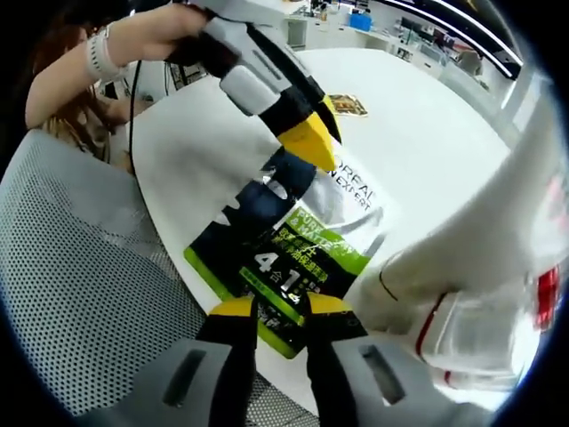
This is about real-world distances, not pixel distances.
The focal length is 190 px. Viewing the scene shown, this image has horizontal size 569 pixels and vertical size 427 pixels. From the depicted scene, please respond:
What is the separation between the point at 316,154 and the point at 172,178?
0.152 metres

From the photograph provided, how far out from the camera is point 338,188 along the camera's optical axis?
0.488 ft

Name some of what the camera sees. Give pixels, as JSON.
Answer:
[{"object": "white tube", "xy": [462, 258]}, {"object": "grey mesh chair", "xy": [80, 294]}]

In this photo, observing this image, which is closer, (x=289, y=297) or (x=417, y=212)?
(x=289, y=297)

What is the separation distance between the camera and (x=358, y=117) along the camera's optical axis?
222 millimetres

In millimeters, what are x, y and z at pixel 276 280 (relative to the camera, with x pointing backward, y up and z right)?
(-124, -47, -4)

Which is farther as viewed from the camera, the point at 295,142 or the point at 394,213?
the point at 394,213

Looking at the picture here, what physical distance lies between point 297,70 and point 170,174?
16.2 cm

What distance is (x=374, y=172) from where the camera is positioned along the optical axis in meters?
0.175

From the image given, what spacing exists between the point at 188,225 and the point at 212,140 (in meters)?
0.107

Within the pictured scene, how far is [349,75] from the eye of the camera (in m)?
0.309

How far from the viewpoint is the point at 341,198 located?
14.7 cm

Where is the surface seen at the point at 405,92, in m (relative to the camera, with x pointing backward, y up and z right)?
(-0.297, 0.279, 0.286)

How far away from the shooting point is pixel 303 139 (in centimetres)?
10.7

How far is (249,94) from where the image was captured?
85mm

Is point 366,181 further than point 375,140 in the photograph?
No

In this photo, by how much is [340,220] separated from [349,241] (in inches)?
0.73

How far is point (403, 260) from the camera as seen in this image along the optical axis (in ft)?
0.257
